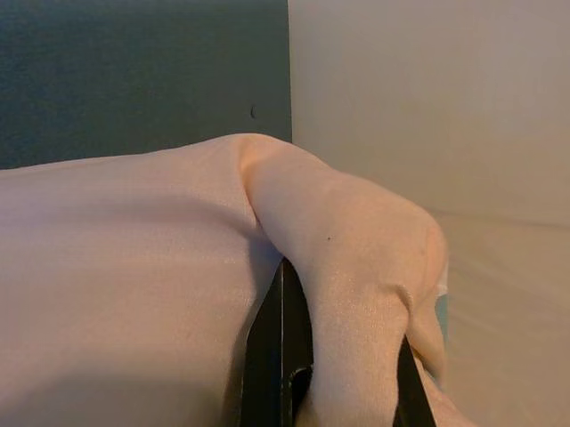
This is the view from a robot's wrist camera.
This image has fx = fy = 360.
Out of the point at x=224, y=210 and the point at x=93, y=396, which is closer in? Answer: The point at x=93, y=396
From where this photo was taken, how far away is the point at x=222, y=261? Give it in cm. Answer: 10.6 centimetres
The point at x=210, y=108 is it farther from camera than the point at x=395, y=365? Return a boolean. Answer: True
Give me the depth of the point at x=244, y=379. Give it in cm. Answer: 6.4 centimetres
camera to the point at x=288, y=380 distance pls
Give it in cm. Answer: 6.1 centimetres
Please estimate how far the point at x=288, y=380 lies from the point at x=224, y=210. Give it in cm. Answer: 6.0 centimetres
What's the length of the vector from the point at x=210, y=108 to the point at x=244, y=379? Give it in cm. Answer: 48.8 centimetres
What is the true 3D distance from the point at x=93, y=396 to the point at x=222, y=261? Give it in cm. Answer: 4.4 centimetres
